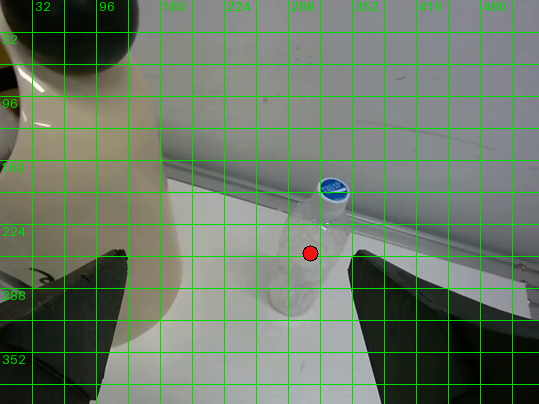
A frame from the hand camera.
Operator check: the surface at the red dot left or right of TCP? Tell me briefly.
Right for the surface at the red dot.
